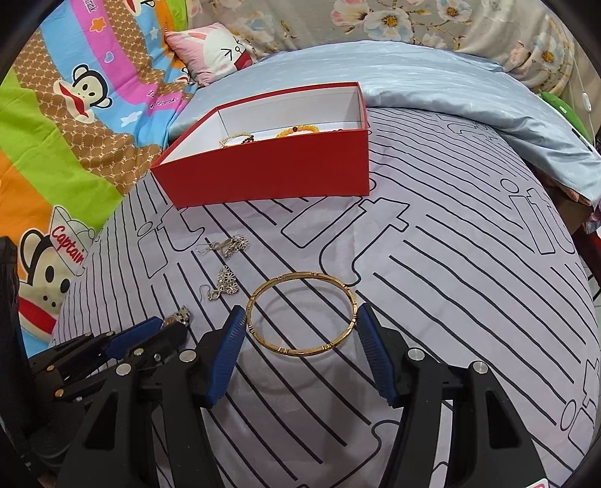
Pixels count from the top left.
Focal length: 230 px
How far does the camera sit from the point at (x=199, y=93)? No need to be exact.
24 in

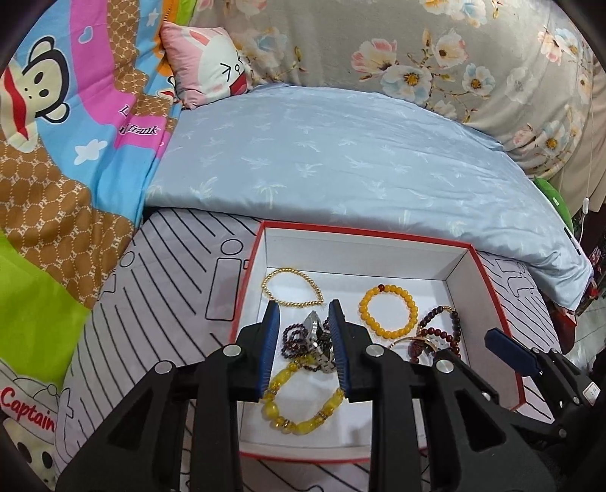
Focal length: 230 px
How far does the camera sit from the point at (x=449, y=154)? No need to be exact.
20 in

